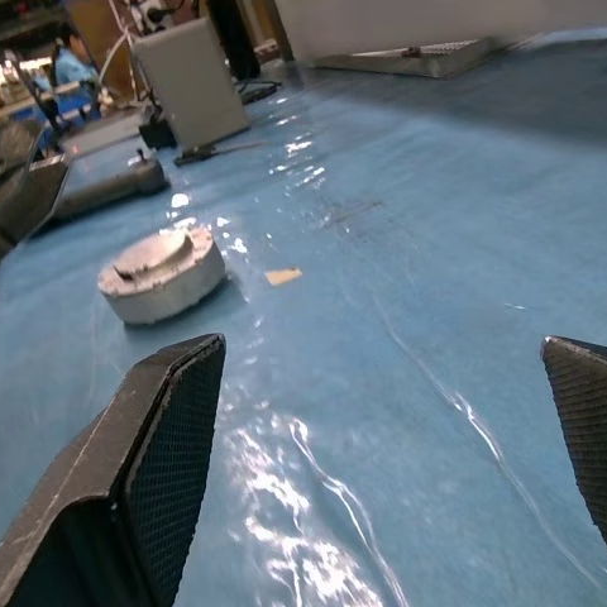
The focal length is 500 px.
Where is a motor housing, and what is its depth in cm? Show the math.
Location: (162, 273)
Endpoints: (109, 304), (217, 246)
Size in pixels = √((217 − 109)² + (304 − 246)²) = 123 px
True size ≈ 8.3 cm
Distance from the camera = focal length × true size ÷ size in pixels = 500 × 8.3 ÷ 123 = 33.7 cm
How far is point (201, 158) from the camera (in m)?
0.722
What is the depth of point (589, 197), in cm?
30.9
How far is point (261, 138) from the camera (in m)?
0.705
